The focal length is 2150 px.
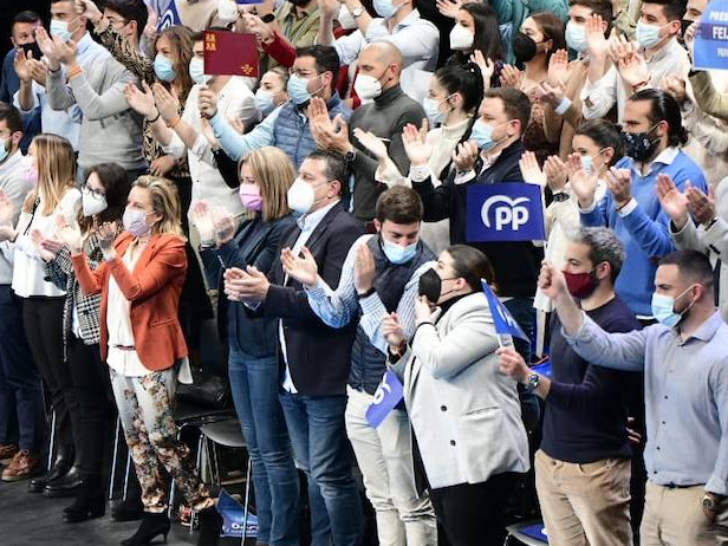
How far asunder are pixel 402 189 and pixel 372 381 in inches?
32.4

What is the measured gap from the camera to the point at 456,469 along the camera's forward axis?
820 cm

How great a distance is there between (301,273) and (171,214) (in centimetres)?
138

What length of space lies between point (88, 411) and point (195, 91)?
165 centimetres

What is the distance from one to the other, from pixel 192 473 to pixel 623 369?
2.98m

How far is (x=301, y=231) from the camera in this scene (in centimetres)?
910

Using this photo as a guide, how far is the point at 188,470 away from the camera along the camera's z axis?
10135 mm

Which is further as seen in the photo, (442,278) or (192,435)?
(192,435)

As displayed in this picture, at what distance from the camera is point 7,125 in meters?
10.9

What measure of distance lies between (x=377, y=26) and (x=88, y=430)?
245 cm

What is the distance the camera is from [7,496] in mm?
10882

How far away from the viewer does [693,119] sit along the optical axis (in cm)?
900

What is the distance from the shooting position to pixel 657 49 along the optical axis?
9390 mm

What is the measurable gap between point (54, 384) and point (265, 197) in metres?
2.11

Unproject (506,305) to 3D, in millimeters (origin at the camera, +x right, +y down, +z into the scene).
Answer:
(600, 137, 9053)

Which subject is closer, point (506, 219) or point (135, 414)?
point (506, 219)

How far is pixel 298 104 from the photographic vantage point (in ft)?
33.2

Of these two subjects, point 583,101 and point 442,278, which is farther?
point 583,101

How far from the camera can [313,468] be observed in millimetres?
9169

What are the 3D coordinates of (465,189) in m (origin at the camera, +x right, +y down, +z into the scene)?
(0.41, -0.34, 8.71)

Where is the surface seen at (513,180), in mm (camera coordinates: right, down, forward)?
(620, -385, 8899)
